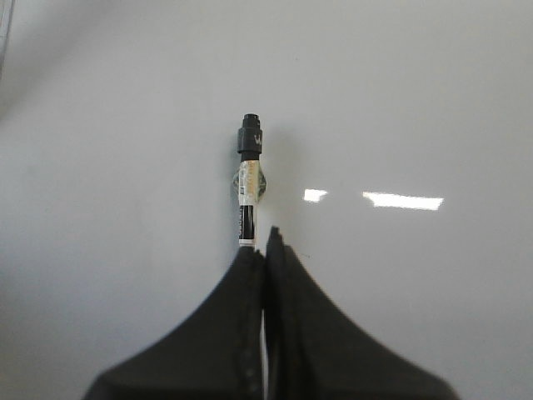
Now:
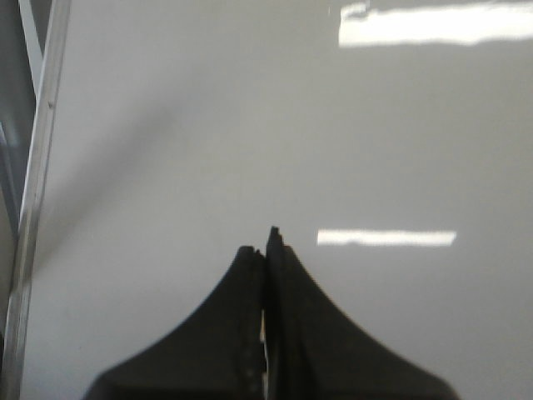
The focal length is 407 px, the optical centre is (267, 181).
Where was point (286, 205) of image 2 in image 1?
[287, 65]
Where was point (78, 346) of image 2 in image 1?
[46, 202]
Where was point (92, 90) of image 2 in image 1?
out of view
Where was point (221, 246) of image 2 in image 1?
[210, 105]
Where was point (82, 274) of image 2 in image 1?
[52, 126]
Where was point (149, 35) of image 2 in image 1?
out of view
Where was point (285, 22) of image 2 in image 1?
out of view
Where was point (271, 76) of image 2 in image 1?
out of view
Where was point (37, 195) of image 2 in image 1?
[1, 35]
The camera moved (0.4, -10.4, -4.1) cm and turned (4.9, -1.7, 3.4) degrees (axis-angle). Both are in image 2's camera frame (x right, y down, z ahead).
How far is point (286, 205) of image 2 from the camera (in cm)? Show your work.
In image 1: (287, 65)
Lens distortion: small
With the camera's turn undone = (287, 65) rotated by (-4.9, 1.7, -3.4) degrees = (293, 100)
Parallax in y = 100 - 205 = -105 px
Pixels from centre = 100 - 181 = -81 px
Depth = (focal length × move down - pixels from centre × move ahead) / parallax = (407 × (-10.4) - (-81) × (-4.1)) / (-105) = (-4232.8 - 332.1) / (-105) = -4564.9 / (-105) = 43.5 cm
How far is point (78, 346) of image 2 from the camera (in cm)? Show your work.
In image 1: (46, 202)
Lens distortion: small
With the camera's turn undone = (46, 202) rotated by (-4.9, 1.7, -3.4) degrees = (62, 249)
Parallax in y = 249 - 346 = -97 px
Pixels from centre = 249 - 181 = 68 px
Depth = (focal length × move down - pixels from centre × move ahead) / parallax = (407 × (-10.4) - 68 × (-4.1)) / (-97) = (-4232.8 - (-278.8)) / (-97) = -3954 / (-97) = 40.8 cm
